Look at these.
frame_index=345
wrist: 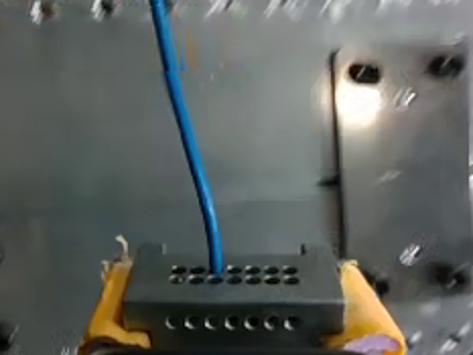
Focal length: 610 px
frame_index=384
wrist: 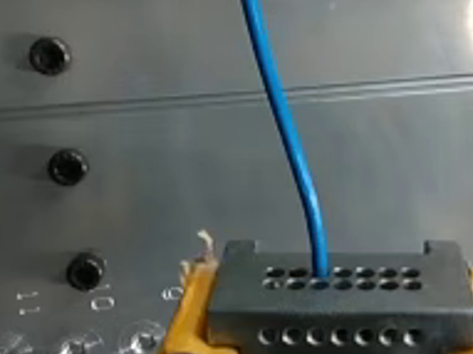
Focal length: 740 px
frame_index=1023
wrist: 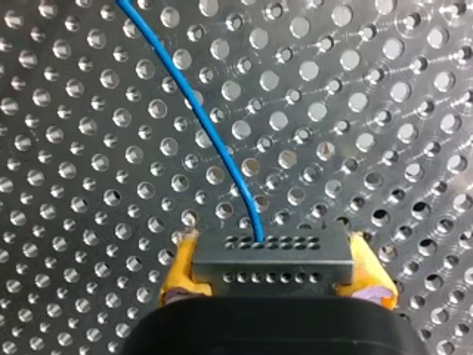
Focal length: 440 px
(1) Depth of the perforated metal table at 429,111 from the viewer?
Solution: Approximately 8.3 inches
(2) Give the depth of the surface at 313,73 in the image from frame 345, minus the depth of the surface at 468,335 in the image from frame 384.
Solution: 4.5 inches
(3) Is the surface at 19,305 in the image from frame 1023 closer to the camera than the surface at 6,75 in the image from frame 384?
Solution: No
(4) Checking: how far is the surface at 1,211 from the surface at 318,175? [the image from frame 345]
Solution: Approximately 4.5 inches
